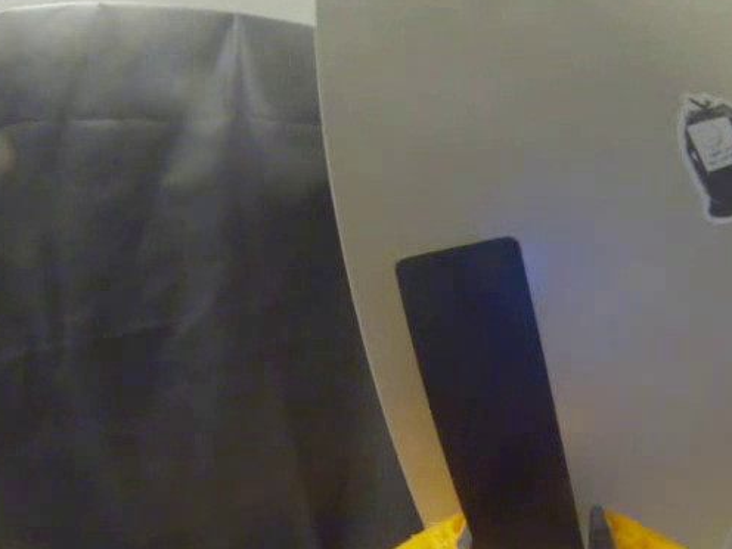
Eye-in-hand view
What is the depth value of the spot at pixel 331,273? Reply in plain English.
The distance between the lens and the spot at pixel 331,273 is 96.2 centimetres.
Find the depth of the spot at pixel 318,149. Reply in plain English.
From the viewpoint of this photo, the spot at pixel 318,149 is 100.7 centimetres away.
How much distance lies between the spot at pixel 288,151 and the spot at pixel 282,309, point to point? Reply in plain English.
A straight line from the spot at pixel 288,151 to the spot at pixel 282,309 would be 36.5 centimetres long.
